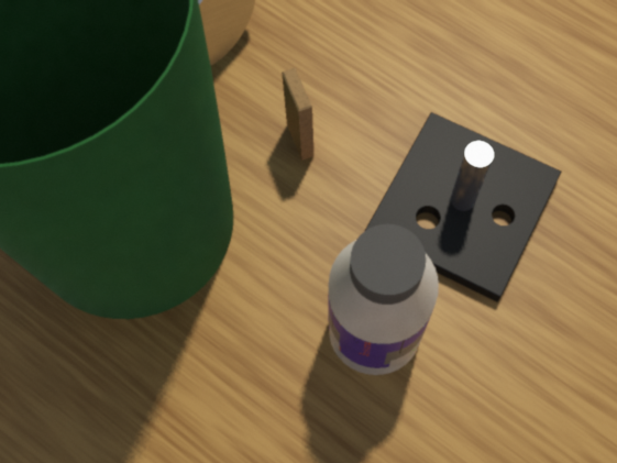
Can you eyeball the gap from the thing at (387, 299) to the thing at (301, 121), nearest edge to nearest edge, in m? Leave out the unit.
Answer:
0.080
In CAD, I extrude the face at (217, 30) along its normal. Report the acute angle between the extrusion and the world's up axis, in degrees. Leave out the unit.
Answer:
90
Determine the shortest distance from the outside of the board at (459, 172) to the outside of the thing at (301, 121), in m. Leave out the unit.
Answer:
0.046
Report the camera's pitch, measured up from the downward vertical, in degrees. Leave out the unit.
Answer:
22
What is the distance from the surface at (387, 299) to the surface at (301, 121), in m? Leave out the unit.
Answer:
0.129
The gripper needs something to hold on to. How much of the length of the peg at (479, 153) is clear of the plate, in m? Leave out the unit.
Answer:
0.052
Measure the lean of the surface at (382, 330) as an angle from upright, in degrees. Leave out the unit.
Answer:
28
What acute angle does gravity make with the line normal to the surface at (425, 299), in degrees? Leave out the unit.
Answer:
62
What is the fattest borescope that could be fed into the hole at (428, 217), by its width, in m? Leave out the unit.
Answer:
0.013
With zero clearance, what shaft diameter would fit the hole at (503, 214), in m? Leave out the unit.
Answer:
0.012
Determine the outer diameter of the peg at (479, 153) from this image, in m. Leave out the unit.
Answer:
0.013
